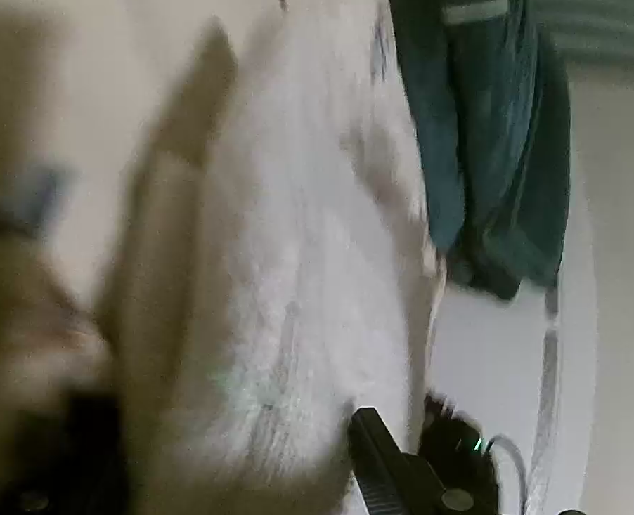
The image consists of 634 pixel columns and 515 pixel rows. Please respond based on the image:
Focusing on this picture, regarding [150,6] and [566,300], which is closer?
[150,6]

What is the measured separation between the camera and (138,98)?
9.6 cm

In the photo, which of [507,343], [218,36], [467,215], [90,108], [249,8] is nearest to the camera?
[90,108]

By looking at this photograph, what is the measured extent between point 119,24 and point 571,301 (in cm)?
121.2

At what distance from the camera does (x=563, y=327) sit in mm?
1005

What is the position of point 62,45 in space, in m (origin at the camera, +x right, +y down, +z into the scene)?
(-0.050, -0.046, 0.070)

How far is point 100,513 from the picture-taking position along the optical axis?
0.064 m

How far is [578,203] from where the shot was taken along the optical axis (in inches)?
44.85

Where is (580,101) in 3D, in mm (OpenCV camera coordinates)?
(979, -579, 1292)

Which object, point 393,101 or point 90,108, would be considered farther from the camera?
point 393,101

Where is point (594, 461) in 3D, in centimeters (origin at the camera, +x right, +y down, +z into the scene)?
(73.4, 47.6, 84.3)

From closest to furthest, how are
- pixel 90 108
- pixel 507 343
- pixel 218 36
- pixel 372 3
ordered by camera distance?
pixel 90 108 < pixel 218 36 < pixel 372 3 < pixel 507 343

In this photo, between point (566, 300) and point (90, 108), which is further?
point (566, 300)

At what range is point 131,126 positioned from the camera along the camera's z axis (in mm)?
94

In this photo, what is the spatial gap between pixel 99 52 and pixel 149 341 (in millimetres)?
67

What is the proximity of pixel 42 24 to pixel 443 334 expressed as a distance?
1090mm

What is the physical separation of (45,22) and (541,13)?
1.587 meters

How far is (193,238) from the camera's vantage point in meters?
0.104

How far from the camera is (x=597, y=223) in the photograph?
1.101 metres

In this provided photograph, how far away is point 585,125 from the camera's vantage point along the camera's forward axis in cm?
124.9

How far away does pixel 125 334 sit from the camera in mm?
87

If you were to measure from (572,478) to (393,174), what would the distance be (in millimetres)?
947
